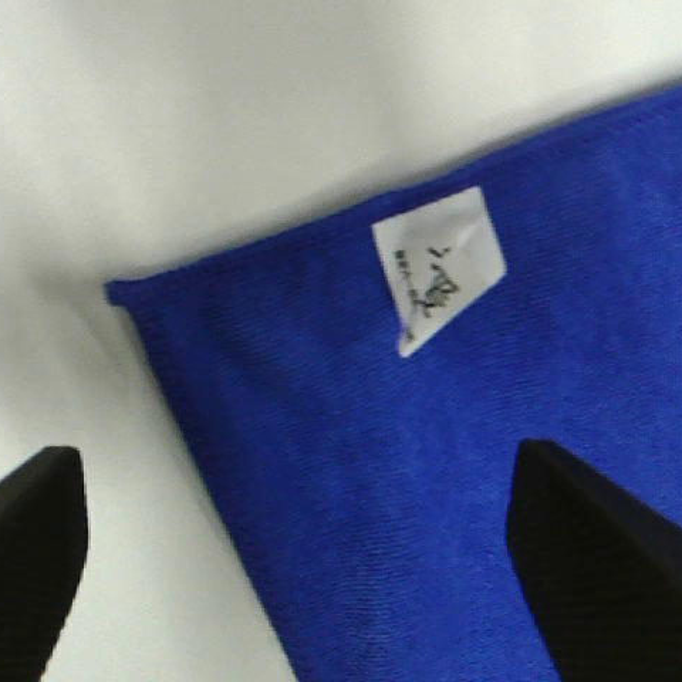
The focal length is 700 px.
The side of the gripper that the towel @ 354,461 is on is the right.
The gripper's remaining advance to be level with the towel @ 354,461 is 48 mm.
